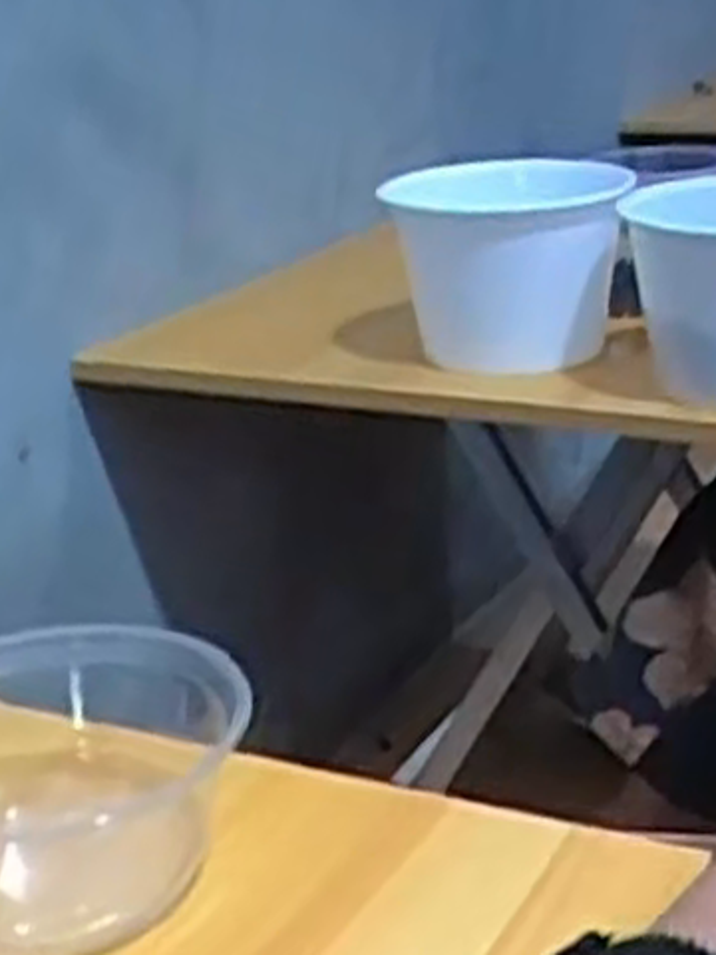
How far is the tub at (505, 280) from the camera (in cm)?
103.2
